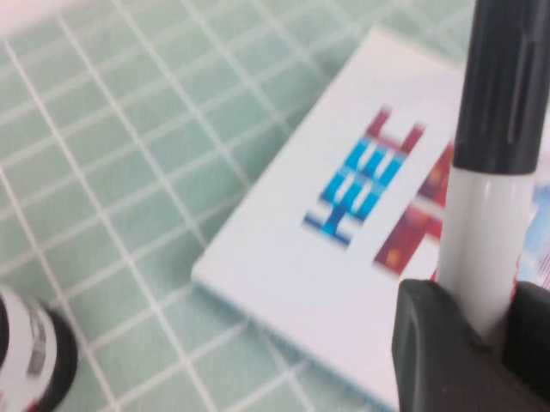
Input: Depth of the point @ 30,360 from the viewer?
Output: 11.1 inches
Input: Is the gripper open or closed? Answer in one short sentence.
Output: The gripper is closed around an object.
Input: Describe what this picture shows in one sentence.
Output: Dark gripper fingers hold a black and white cylindrical object above a green surface with pale grid lines, where a flat white item with red and blue markings is lying.
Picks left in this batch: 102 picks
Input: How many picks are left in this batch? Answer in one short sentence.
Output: There are 102 picks left in this batch.
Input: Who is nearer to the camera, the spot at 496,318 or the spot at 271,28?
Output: the spot at 496,318
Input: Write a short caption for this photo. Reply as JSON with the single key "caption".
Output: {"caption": "A black and white cylinder held by dark gripper fingers over a green gridded surface"}
